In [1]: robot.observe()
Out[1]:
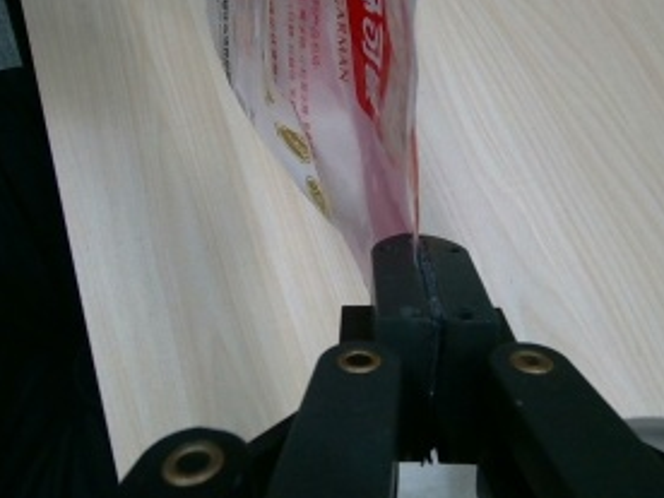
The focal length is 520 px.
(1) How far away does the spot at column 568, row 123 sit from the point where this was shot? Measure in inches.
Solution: Approx. 14.0 in.
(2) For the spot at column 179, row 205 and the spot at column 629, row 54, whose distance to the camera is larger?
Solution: The spot at column 629, row 54.
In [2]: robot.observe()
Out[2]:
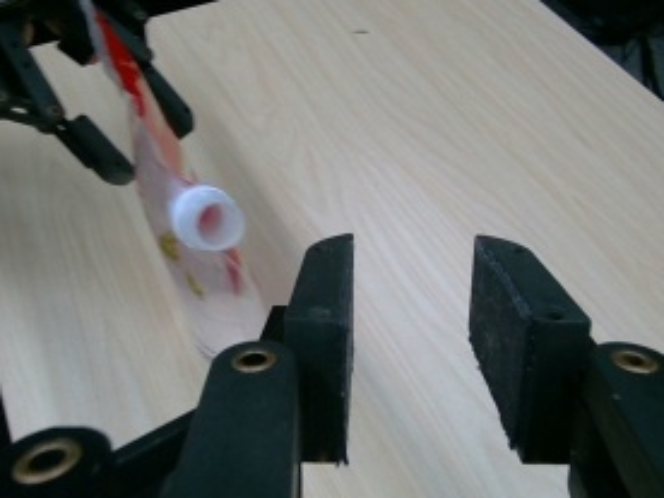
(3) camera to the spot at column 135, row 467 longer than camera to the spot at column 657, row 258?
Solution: No.
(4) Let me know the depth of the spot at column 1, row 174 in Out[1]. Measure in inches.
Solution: Approx. 15.6 in.
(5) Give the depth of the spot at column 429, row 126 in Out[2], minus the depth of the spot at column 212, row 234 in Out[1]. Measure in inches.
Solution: 5.6 in.
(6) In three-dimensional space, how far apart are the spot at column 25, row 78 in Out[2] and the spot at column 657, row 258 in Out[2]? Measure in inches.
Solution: Approx. 17.0 in.
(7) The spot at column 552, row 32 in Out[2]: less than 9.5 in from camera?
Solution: No.
